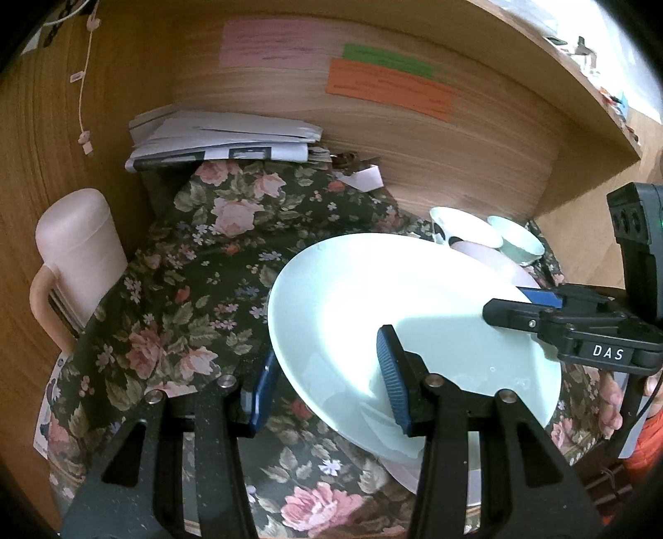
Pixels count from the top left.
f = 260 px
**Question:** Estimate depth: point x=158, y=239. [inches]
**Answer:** 10.1

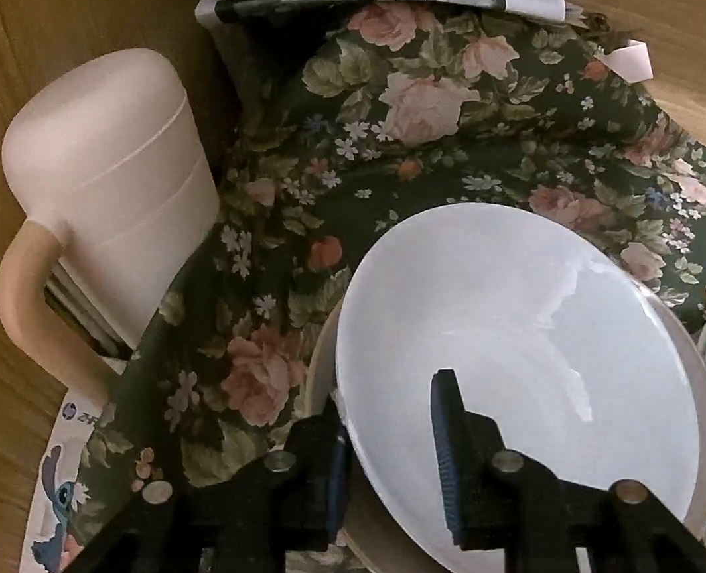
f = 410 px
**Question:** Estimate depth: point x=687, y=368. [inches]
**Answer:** 4.7

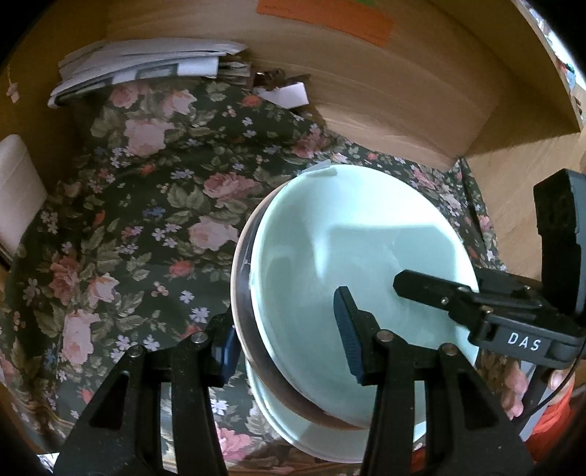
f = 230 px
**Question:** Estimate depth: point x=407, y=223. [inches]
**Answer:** 5.8

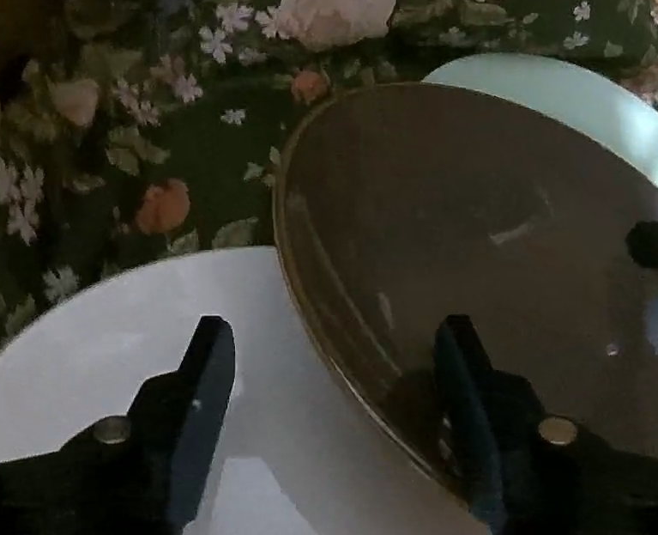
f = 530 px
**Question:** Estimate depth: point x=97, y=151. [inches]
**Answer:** 7.1

